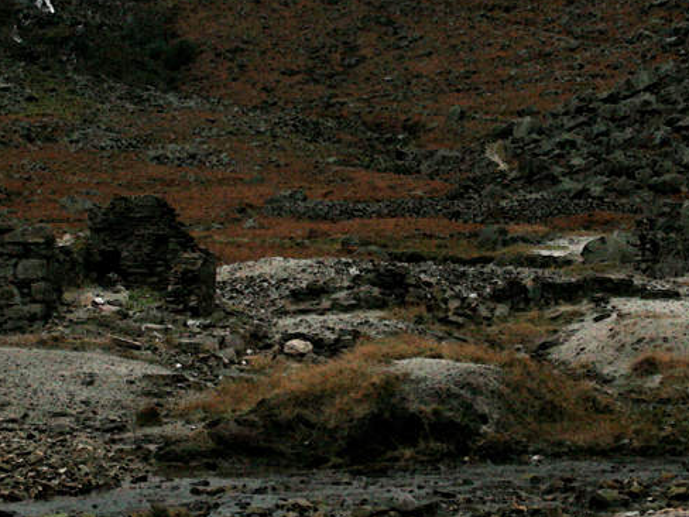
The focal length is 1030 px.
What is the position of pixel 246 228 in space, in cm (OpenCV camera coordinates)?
(-497, -161, 5260)

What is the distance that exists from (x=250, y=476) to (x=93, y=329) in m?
8.93

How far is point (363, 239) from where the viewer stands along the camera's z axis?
153 ft

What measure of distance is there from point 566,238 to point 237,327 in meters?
22.7

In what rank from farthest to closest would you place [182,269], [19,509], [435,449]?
[182,269] → [435,449] → [19,509]

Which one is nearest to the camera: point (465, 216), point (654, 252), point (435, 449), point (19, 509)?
point (19, 509)

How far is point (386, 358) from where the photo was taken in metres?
22.3

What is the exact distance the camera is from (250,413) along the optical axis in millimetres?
20067

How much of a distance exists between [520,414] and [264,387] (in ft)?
17.5

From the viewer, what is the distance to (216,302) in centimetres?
3126

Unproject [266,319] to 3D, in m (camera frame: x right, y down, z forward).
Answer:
(-2.24, 1.71, 29.94)

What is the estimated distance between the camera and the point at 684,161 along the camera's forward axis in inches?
2128

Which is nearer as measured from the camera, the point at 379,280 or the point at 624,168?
the point at 379,280

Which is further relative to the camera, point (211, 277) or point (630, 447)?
point (211, 277)

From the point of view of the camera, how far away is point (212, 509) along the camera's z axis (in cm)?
1547

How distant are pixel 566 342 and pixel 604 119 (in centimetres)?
3870

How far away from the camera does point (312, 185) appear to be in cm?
6701

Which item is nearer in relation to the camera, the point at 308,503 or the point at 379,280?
the point at 308,503

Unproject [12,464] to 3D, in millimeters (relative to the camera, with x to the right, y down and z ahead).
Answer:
(-5400, 3301, 17256)

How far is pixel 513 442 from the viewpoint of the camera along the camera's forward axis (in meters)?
19.4

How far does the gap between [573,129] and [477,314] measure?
34622 millimetres

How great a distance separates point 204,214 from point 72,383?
36740 millimetres

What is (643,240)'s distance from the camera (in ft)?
132
